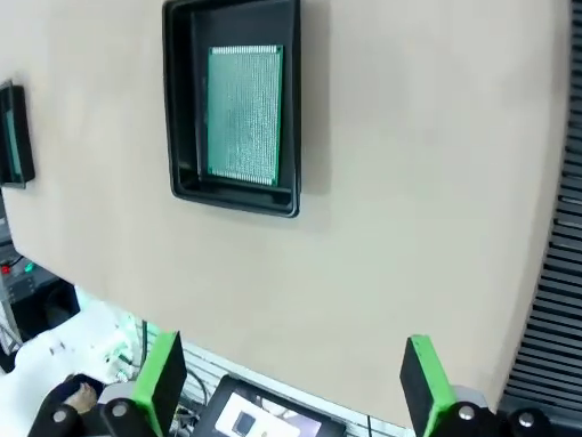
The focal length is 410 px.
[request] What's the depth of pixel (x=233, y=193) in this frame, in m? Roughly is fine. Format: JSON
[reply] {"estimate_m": 0.36}
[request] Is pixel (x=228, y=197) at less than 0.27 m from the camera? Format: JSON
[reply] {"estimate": false}
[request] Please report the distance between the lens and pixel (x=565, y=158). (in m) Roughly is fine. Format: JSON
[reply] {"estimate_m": 0.21}
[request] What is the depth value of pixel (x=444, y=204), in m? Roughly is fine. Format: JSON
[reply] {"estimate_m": 0.29}
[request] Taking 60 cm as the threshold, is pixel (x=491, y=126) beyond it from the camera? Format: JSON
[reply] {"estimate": false}
